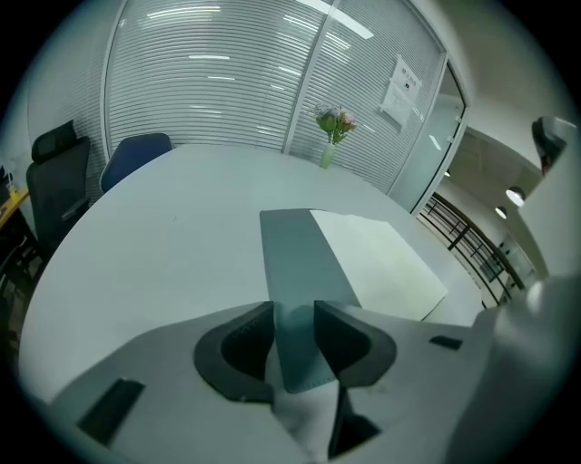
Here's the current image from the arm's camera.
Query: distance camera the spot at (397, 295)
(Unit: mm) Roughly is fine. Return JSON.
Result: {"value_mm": 133}
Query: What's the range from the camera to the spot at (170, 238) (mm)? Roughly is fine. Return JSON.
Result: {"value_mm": 124}
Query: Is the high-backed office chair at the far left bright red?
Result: No, it's black.
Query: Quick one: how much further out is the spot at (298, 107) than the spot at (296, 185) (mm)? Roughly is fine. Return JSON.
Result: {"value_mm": 220}
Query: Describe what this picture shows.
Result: A black two-fingered gripper points toward a white table with a grey and off-white flat item and a vase of flowers on it, in an office with chairs and glass partitions covered by blinds.
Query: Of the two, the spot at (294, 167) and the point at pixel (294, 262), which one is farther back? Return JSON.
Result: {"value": "spot at (294, 167)"}
